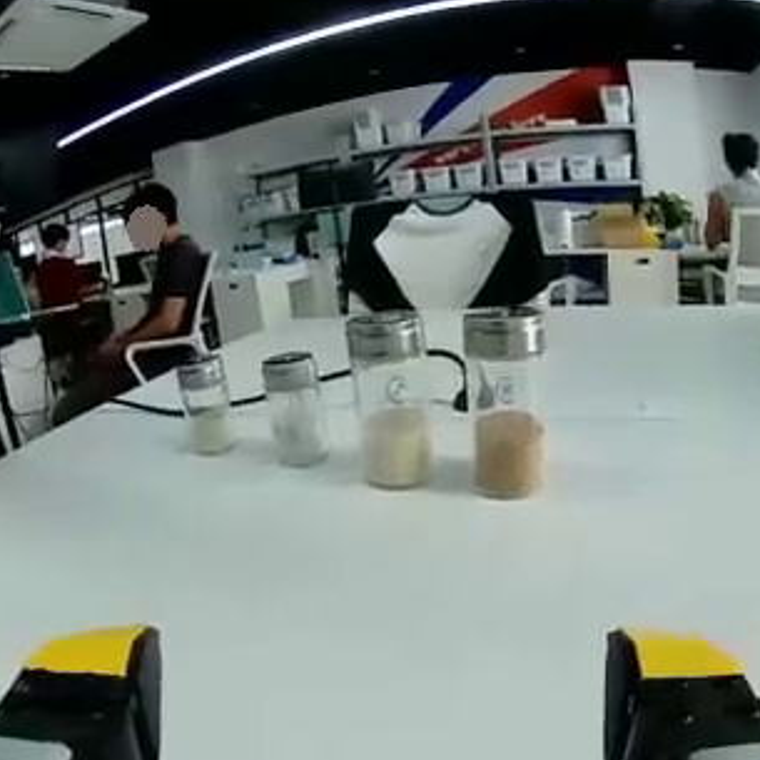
The real-world width of the seasoning bottle at (x=384, y=340) is close to 0.052 m.
The length of the seasoning bottle at (x=384, y=340) is about 0.127 m.
Along the camera's viewing axis, the seasoning bottle at (x=384, y=340) is 0.359 m out.
